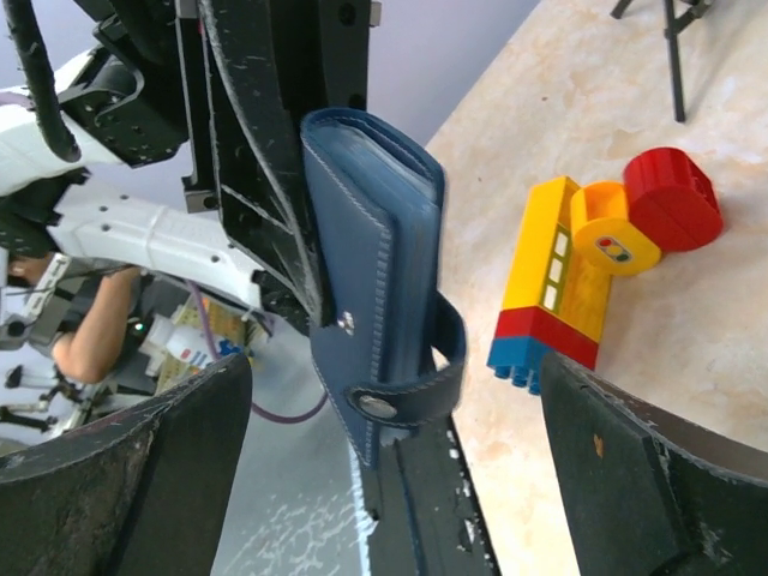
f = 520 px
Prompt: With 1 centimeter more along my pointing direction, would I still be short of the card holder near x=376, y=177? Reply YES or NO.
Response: YES

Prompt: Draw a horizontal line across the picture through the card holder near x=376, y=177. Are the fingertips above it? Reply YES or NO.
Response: NO.

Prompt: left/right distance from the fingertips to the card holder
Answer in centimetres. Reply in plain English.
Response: To be in line with the card holder, the fingertips should slide 0.5 centimeters left.

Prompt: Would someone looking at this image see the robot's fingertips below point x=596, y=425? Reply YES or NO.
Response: NO.

